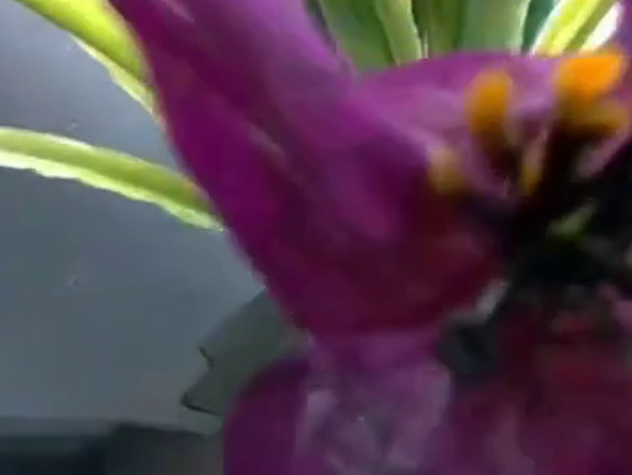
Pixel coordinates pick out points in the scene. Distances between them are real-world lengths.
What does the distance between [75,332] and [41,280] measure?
0.04 m

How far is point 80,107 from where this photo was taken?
37.0 cm

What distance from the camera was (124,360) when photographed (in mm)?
285

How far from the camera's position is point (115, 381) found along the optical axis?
0.28 m

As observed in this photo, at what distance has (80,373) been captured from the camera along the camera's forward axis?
279mm

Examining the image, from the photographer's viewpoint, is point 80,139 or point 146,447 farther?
point 80,139

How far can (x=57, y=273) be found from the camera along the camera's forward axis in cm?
30.5

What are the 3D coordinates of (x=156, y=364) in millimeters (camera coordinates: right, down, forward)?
(-75, 60, 286)

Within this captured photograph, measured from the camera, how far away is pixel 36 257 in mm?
309

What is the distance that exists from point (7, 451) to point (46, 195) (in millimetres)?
323

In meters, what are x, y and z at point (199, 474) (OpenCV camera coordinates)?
(-0.011, 0.021, 0.055)

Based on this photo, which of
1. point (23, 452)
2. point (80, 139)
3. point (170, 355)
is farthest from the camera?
point (80, 139)

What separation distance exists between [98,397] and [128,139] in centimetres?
16.0

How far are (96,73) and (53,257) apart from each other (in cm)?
14.3

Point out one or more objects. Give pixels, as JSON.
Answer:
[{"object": "blurred purple blossom", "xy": [508, 225]}]

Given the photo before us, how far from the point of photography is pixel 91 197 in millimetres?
334

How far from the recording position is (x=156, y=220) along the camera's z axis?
0.33m
